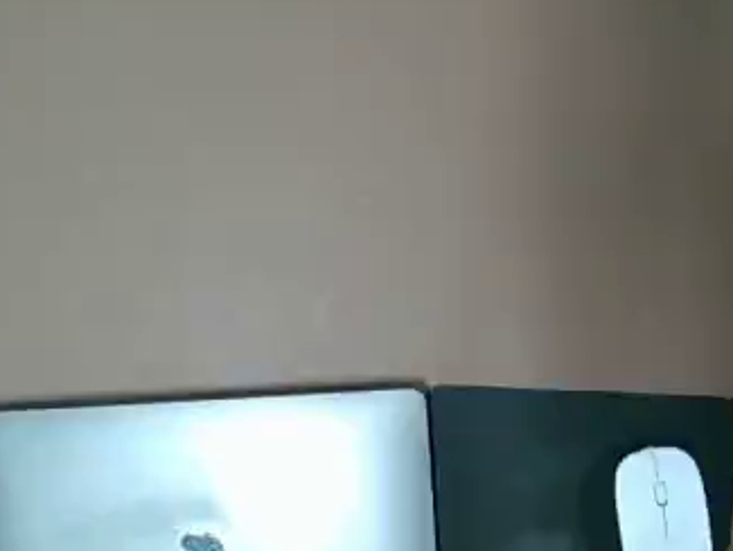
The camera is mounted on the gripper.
Q1. dist the spot at (x=34, y=380) to the silver laptop seen at (x=208, y=534)? Roughly is fine. Use a full sentence.
A1. The actual distance between the spot at (x=34, y=380) and the silver laptop seen at (x=208, y=534) is close to 0.15m.

Q2. Distance of the spot at (x=517, y=105) from the lens? Roughly is fine. Use a full sentence.
A2. The spot at (x=517, y=105) appears at a camera distance of 0.54m.

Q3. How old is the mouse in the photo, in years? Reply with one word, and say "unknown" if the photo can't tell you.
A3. Unknown

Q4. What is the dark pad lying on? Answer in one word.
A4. Table

Q5. distance camera the silver laptop seen at (x=208, y=534)
Roughly is fine. Use a full sentence.
A5. The depth of the silver laptop seen at (x=208, y=534) is 0.57m.

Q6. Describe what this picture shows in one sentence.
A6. A silver laptop lies at the bottom of the view beside a dark pad with a white computer mouse on it, on a plain brownish-grey surface.

